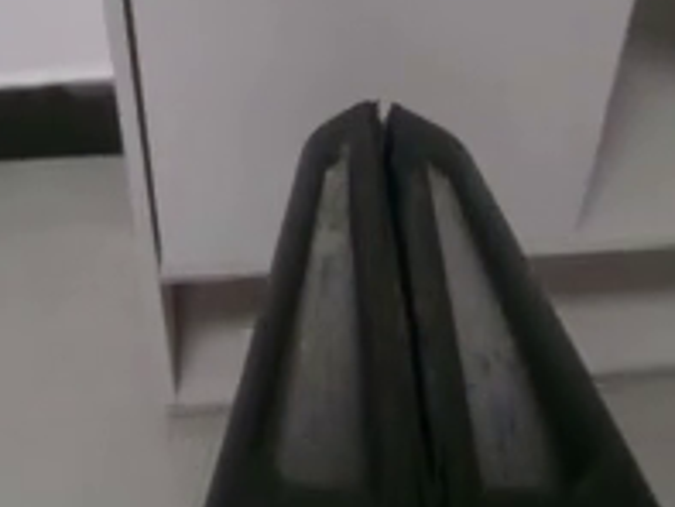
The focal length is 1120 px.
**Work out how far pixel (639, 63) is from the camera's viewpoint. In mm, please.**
From the lens, pixel (639, 63) is about 860 mm away.

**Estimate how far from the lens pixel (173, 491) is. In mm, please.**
The photo places pixel (173, 491) at a depth of 783 mm.

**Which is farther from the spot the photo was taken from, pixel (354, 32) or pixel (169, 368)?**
Comparing pixel (169, 368) and pixel (354, 32), the more distant object is pixel (169, 368).

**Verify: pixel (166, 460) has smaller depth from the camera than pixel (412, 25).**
no

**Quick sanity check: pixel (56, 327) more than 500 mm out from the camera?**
yes

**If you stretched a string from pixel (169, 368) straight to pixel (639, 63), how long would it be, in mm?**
The vector from pixel (169, 368) to pixel (639, 63) has a length of 419 mm.

